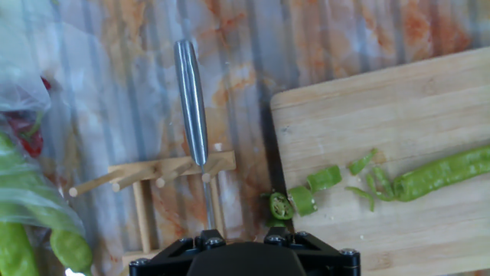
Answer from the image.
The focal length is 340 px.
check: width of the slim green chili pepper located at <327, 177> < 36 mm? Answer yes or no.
yes
